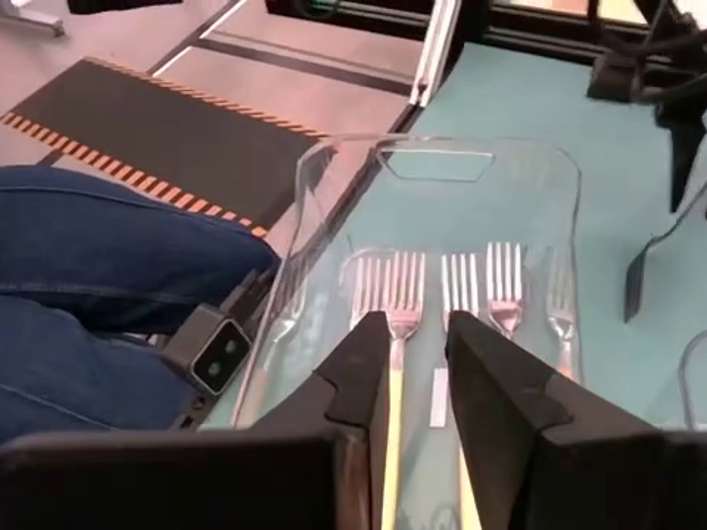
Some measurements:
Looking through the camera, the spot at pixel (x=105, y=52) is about 2183 mm away.
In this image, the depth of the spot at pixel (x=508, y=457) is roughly 69 mm.
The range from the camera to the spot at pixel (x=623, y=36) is 481 mm.
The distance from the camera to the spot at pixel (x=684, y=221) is 365 mm.
